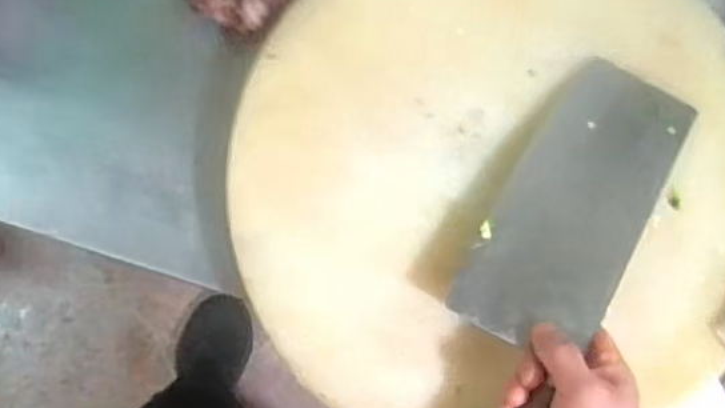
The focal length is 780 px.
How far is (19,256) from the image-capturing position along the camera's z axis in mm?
1345

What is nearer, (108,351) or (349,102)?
(349,102)

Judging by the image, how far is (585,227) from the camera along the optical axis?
0.561 metres

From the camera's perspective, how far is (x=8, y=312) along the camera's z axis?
134.0 centimetres

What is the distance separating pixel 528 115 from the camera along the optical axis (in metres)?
0.591

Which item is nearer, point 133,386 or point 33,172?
point 33,172

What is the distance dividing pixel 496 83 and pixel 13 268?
103.5 cm

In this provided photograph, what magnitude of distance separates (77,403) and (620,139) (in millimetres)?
1108

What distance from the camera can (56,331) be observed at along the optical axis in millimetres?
1350

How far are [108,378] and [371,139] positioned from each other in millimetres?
961

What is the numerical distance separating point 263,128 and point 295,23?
0.269 ft

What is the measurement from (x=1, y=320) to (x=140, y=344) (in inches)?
9.00

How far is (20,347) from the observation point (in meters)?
1.339

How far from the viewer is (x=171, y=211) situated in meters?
0.611

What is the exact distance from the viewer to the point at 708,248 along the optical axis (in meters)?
0.595

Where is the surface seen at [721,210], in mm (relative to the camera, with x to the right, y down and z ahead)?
(280, 5, 596)

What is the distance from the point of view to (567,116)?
58.4 centimetres

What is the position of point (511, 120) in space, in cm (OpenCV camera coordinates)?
(11.3, -6.2, 59.2)

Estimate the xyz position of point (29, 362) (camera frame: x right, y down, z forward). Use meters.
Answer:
(-0.564, 0.271, 1.343)

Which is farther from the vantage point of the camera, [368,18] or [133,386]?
[133,386]

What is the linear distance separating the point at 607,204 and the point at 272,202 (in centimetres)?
24.4
